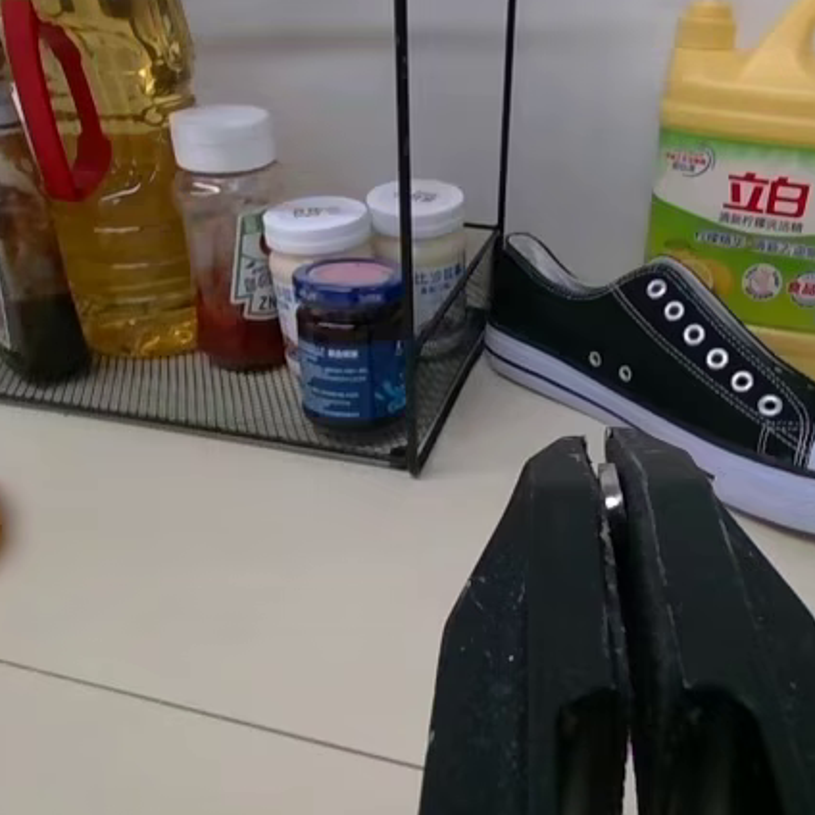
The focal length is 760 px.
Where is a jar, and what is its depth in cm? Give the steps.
Location: (350, 298)
Endpoints: (347, 261), (356, 430)
Apparent span = √((356 − 347)² + (430 − 261)²) = 169 px
Real span ≈ 8.7 cm
Distance from the camera = focal length × real span ÷ apparent span = 760 × 8.7 ÷ 169 = 39.1 cm
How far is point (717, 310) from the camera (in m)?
0.387
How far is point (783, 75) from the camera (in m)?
0.399
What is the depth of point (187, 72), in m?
0.427
